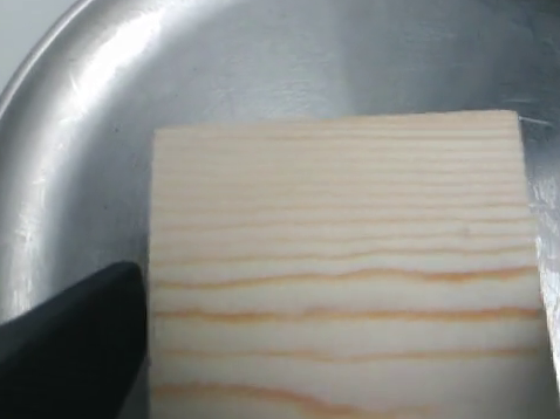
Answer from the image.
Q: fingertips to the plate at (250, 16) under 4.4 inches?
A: no
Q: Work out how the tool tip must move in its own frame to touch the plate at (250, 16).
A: 1.5 inches left / 2.1 inches up / 5.0 inches forward
